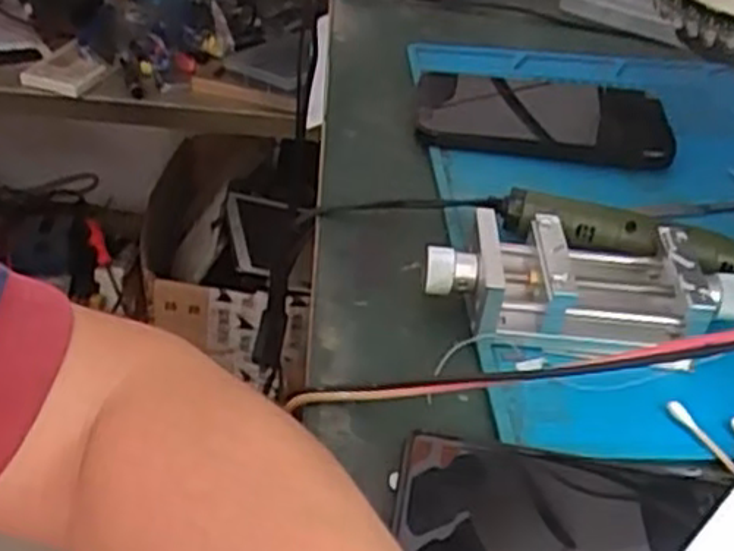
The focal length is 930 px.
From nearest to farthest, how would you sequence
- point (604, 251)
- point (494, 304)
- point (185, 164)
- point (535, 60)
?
1. point (494, 304)
2. point (604, 251)
3. point (535, 60)
4. point (185, 164)

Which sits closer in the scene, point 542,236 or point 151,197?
point 542,236

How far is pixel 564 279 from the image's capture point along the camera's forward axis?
383 millimetres

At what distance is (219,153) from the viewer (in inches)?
57.71

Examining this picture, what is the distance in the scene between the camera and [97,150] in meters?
1.550

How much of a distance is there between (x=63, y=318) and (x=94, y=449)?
0.042 meters

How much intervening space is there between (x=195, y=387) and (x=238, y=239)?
3.487 feet

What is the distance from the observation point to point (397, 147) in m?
0.521

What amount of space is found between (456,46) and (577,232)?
20.9 centimetres

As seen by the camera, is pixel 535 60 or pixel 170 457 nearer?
pixel 170 457

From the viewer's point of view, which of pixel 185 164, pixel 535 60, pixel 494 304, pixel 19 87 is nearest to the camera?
pixel 494 304

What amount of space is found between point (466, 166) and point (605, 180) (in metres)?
0.077

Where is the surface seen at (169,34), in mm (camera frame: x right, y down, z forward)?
(-217, -265, 1020)

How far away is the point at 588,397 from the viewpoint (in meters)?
0.377

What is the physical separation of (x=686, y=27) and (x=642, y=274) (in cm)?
10.9

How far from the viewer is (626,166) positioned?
52.2 centimetres

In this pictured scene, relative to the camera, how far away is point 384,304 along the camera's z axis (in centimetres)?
41.3

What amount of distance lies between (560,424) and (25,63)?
816 mm

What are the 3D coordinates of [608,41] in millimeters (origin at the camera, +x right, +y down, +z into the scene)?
(171, -166, 659)

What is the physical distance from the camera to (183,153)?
1482 mm

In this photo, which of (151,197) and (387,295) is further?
(151,197)

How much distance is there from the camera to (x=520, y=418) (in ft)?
1.198

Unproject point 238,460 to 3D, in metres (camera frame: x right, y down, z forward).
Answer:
(-0.035, 0.050, 0.253)
